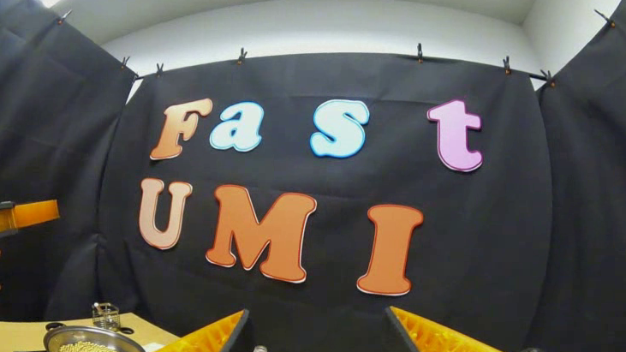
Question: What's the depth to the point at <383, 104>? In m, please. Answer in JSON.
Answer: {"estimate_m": 0.895}

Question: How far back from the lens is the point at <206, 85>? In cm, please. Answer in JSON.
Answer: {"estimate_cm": 114.1}

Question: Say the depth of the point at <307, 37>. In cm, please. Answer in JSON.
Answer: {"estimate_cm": 204.9}

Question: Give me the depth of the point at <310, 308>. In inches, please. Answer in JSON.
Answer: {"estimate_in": 28.6}

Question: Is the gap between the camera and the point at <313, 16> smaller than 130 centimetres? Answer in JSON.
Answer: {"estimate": false}

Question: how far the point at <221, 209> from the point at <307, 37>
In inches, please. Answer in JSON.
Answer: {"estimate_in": 74.3}

